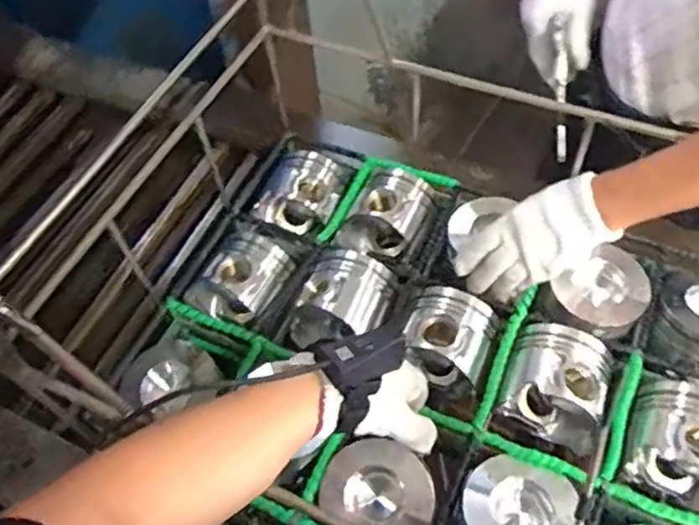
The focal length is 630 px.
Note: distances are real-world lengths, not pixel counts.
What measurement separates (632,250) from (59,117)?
37.68 inches

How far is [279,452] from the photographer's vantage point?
45.8cm

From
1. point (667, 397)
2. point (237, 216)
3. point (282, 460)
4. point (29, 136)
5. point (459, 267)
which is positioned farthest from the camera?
point (29, 136)

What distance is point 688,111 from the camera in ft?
2.257

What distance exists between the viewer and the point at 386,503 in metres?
0.631

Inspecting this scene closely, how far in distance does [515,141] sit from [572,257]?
24.01 inches

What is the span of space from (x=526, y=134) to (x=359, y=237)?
1.774ft

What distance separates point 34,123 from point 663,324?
1041mm

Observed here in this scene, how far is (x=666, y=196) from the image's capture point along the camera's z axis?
0.624 m

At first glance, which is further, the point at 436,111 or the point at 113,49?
the point at 436,111

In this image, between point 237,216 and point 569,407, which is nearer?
point 569,407

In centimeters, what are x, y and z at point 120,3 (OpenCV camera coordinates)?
(-39.3, -44.3, 108.2)

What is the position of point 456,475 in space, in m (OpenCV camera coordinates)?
(0.107, 0.214, 0.632)

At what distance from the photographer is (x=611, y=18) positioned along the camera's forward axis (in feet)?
2.420

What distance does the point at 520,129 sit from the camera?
124.2 cm

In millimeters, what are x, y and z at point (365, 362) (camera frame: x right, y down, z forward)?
(12, 74, 469)

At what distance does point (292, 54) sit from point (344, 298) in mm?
556

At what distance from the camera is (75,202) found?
1031 mm

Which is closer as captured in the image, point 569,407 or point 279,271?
point 569,407

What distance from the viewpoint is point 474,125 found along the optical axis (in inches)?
50.06

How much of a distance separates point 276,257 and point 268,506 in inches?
12.33

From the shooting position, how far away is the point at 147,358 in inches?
30.39

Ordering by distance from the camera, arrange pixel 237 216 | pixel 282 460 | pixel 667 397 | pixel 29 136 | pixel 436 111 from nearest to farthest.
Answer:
pixel 282 460 → pixel 667 397 → pixel 237 216 → pixel 29 136 → pixel 436 111
